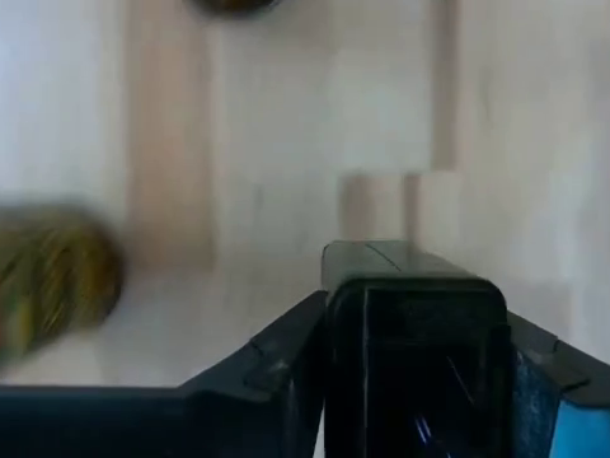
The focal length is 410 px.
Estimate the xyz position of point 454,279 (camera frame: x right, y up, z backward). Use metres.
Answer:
(0.027, -0.009, -0.072)

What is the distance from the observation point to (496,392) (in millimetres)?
69

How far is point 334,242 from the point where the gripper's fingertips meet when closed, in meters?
0.04

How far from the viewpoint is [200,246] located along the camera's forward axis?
0.487 ft

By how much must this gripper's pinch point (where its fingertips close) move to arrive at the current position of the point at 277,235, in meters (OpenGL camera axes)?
(-0.031, 0.018, -0.040)

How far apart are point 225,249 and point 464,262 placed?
0.09 m

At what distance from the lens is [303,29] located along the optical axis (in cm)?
14.3

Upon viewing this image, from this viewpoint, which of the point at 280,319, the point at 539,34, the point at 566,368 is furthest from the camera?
the point at 539,34

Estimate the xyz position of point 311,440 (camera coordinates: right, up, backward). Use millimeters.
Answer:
(1, -41, -79)

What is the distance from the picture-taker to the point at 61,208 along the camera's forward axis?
15.0 centimetres

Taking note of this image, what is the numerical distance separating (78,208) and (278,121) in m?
0.07

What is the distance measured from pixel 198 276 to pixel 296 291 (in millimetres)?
35

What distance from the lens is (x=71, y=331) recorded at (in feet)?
0.44

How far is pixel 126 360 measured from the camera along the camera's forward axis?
152 millimetres

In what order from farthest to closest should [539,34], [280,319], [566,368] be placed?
1. [539,34]
2. [280,319]
3. [566,368]

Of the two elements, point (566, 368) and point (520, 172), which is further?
point (520, 172)

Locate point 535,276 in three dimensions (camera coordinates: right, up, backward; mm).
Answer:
(86, -18, -145)

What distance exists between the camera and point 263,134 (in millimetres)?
146

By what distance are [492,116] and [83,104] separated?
0.14 m

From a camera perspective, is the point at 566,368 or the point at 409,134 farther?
the point at 409,134

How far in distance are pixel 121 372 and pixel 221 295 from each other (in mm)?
45

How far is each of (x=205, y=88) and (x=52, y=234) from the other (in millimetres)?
66

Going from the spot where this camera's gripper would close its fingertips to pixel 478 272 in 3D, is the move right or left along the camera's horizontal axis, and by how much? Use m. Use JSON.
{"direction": "right", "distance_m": 0.043}

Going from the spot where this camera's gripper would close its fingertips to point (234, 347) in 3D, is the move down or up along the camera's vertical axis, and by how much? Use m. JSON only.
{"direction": "down", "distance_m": 0.022}

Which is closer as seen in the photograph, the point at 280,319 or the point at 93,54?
the point at 280,319

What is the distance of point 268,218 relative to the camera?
14.7 centimetres

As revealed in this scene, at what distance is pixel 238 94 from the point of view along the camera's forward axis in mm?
145
